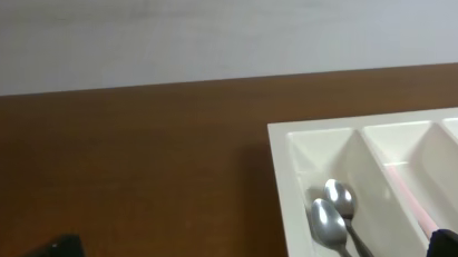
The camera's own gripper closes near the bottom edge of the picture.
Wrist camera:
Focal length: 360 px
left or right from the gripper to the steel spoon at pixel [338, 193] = Right.
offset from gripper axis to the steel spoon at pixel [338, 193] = 7.2 cm right, 12.7 cm down.
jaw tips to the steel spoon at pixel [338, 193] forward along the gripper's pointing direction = 19.3 cm.
